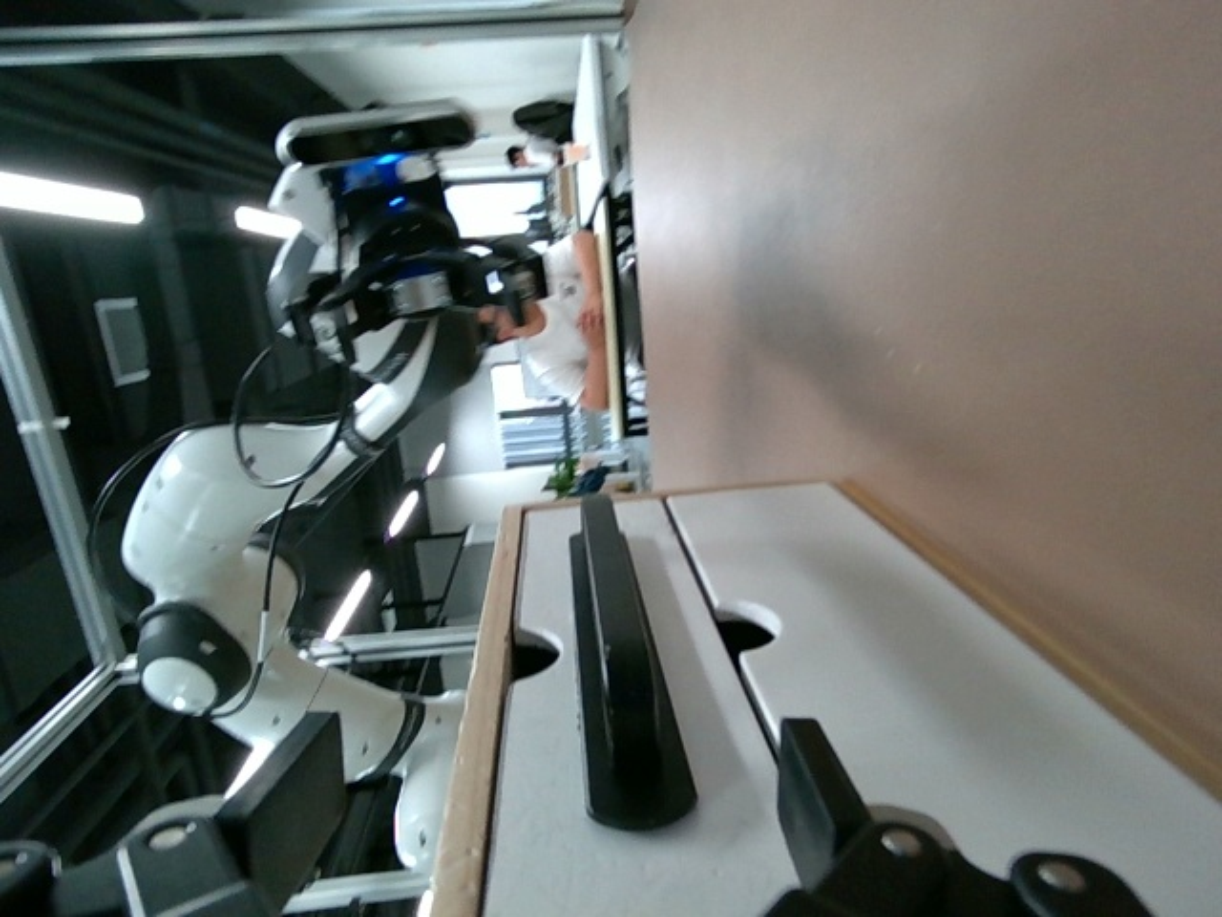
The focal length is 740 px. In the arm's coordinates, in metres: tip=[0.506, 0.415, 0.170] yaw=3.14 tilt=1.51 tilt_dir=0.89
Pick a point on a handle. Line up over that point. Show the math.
Handle: pixel (623, 671)
Going straight down, the gripper lands: right of the picture
Gap right in the picture ≈ -0.019 m
Gap up in the picture ≈ -0.027 m
Picture right, in the arm's axes = (cos(yaw), sin(yaw)) = (cos(3.14), sin(3.14)) = (-1.000, 0.002)
Picture up, in the arm's axes = (-sin(yaw), cos(yaw)) = (-0.002, -1.000)
Move = gap right × picture right + gap up × picture up = -0.019 × (-1.000, 0.002) + (-0.027) × (-0.002, -1.000) = (0.019, 0.027) m
Goal = tip + move = (0.506, 0.415) + (0.019, 0.027) = (0.525, 0.442) m
Length of the move = √(0.019² + 0.027²) = 0.033 m
Already lined up (within 0.02 m)? 0.033 ≥ 0.02, so no
